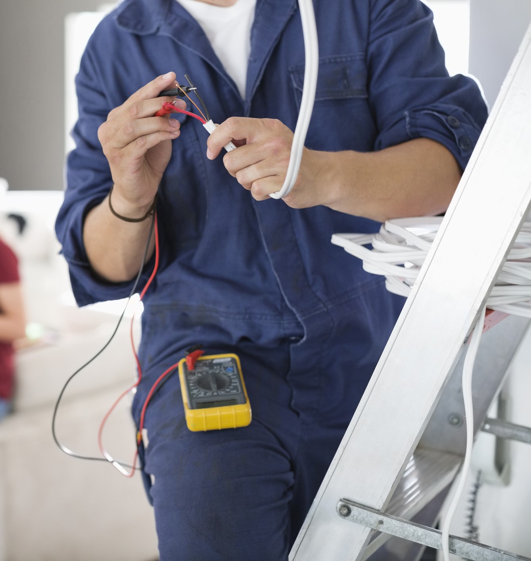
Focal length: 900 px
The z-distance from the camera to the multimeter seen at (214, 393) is 109.9cm.
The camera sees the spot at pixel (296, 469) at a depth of 115.9cm.
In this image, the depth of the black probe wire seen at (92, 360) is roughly 120.7cm.
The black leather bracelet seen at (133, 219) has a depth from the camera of 115.3cm.
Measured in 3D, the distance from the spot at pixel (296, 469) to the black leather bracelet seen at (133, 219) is 38.1cm.
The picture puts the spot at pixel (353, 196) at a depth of 103.3cm.
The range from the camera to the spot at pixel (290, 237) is 117.5cm.
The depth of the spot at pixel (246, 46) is 118.1cm.
